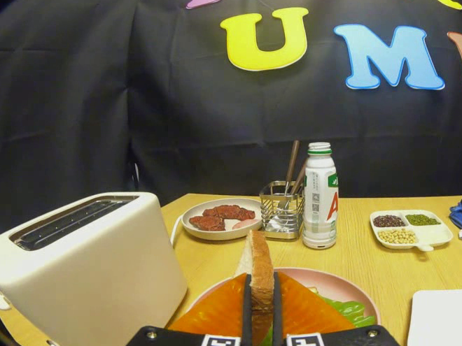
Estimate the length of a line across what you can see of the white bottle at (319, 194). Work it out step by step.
Physical span ≈ 5.6 cm
Edge pixels: (304, 194), (338, 196)
Span in pixels = √((338 − 304)² + (196 − 194)²) = 34 px
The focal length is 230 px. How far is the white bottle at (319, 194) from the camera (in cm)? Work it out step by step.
Distance = focal length × physical span / span in pixels = 230 × 5.6 / 34 = 37.9 cm
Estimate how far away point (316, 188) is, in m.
0.358
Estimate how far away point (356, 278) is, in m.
0.284
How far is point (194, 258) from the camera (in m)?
0.368
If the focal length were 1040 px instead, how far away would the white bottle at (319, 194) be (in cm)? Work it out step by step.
Distance = focal length × physical span / span in pixels = 1040 × 5.6 / 34 = 171.3 cm
